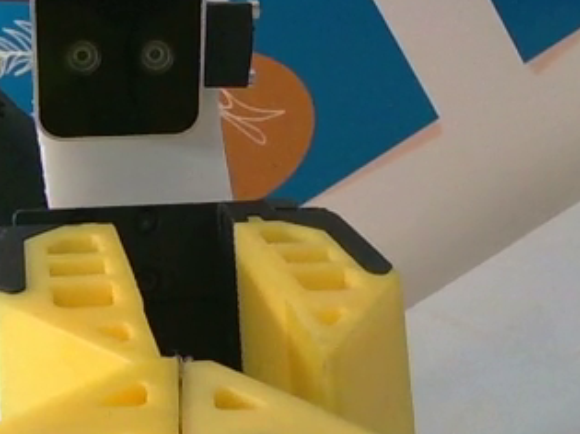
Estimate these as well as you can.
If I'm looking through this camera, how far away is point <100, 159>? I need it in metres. Estimated at 0.175 m.
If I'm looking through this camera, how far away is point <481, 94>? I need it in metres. Estimated at 0.799 m.
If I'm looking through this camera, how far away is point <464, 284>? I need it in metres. Estimated at 0.754 m.
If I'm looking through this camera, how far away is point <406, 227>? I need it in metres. Estimated at 0.815 m.
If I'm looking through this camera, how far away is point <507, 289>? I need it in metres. Estimated at 0.713 m.
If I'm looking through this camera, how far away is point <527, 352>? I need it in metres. Estimated at 0.627 m.
